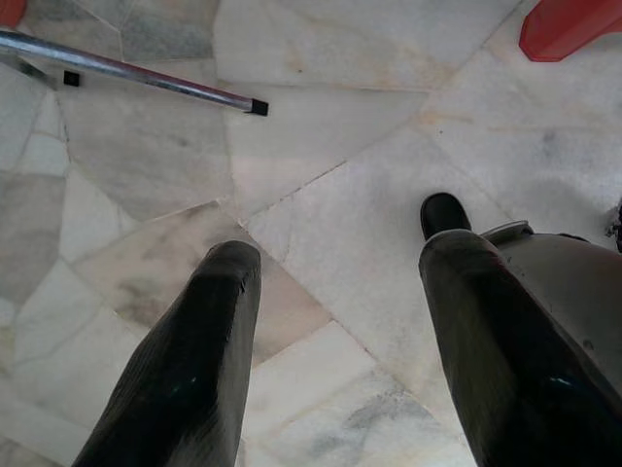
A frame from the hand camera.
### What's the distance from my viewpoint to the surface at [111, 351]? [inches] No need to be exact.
~30 in.

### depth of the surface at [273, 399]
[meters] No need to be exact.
~0.73 m.

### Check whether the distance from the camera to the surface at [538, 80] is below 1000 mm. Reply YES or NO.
YES.

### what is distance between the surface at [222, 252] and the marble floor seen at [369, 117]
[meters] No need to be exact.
~0.59 m.

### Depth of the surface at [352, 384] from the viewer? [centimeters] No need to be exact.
~70 cm.

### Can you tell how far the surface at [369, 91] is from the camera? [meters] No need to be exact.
~0.63 m.

